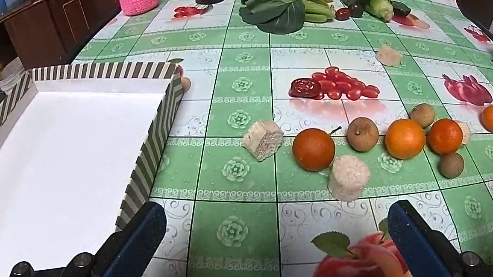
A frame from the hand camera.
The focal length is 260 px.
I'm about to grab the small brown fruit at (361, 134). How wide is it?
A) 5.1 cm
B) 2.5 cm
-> B
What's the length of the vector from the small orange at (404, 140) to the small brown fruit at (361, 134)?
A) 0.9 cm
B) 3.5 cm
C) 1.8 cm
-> B
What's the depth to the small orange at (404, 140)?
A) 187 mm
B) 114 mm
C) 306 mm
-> A
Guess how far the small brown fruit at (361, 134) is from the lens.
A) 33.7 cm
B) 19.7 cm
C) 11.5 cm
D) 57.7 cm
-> B
